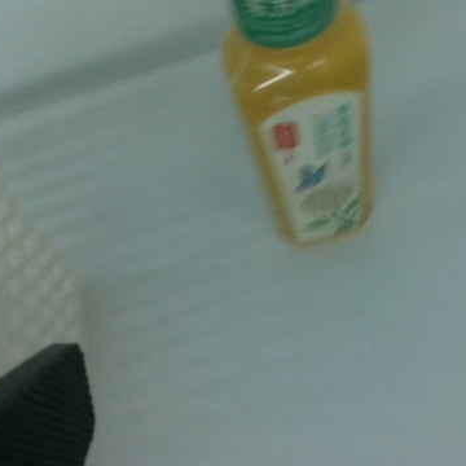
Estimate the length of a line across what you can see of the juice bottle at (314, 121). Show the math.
Physical size ≈ 5.5 cm
Endpoints: (245, 123), (369, 120)
Apparent size = √((369 - 245)² + (123 - 120)²) = 124 px
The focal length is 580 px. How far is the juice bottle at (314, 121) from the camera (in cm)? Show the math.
Distance from the camera = focal length · physical size / apparent size = 580 · 5.5 / 124 = 25.7 cm
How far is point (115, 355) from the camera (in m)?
0.335
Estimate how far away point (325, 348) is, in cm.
31.7
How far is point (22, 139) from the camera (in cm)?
42.8
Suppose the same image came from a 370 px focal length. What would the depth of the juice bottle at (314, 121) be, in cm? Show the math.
Distance from the camera = focal length · physical size / apparent size = 370 · 5.5 / 124 = 16.4 cm
